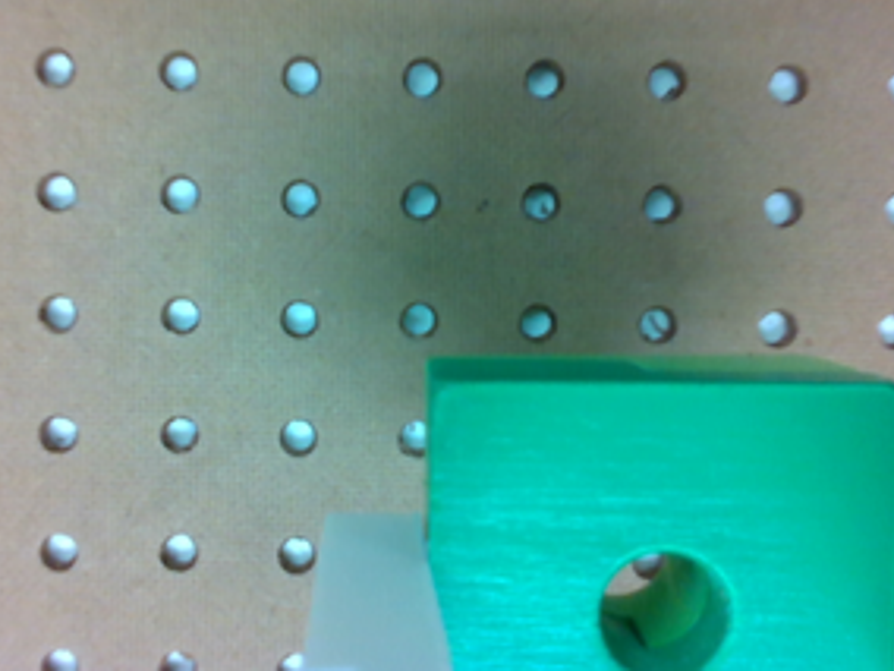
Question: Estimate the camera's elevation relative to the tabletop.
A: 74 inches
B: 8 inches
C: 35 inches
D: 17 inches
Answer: B: 8 inches

